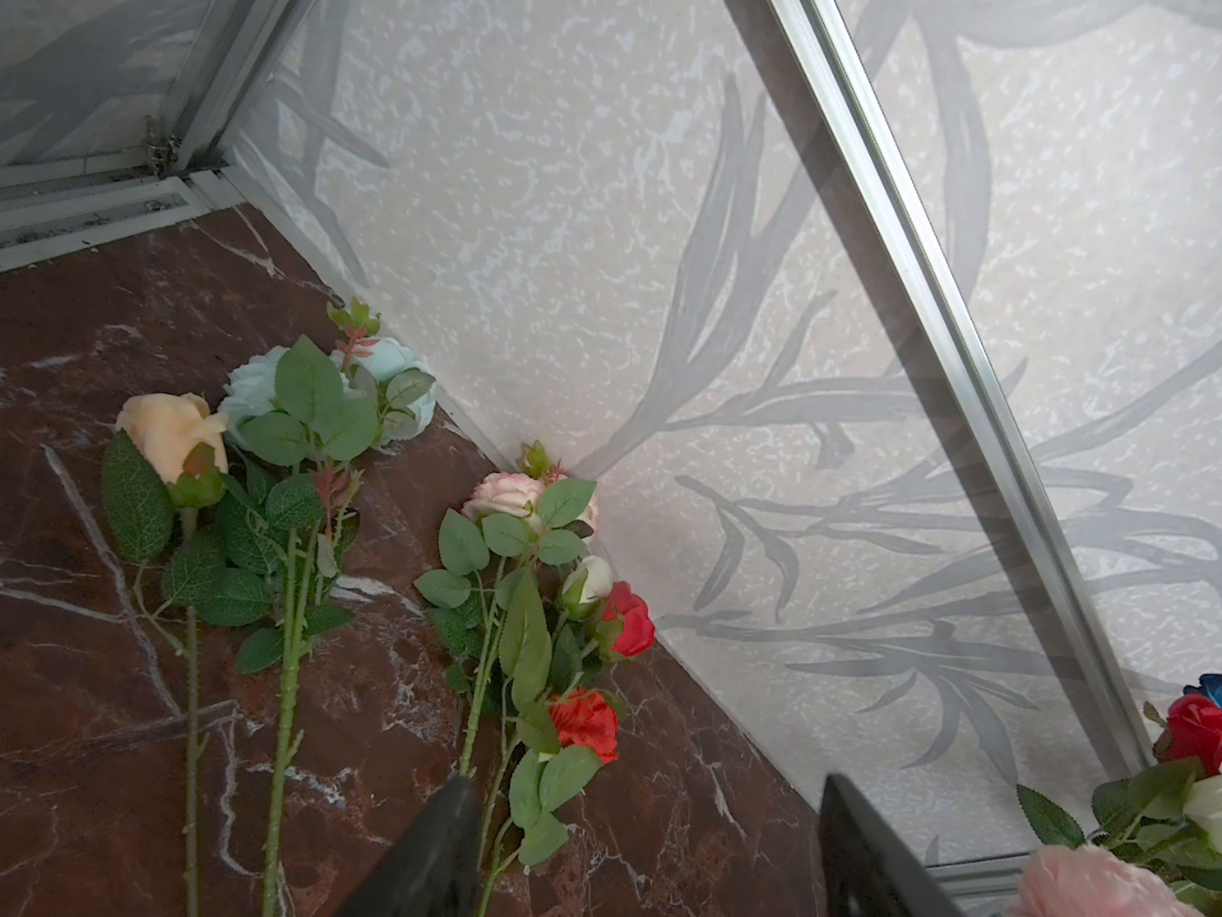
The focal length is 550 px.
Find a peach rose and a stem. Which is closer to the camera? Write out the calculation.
Peach rose: at (170, 423), depth ≈ 29.0 cm
Stem: at (297, 581), depth ≈ 33.6 cm
Comparison: 29.0 < 33.6
Closer to the camera: peach rose
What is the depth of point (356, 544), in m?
0.392
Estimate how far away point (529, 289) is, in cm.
47.7
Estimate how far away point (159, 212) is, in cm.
37.2
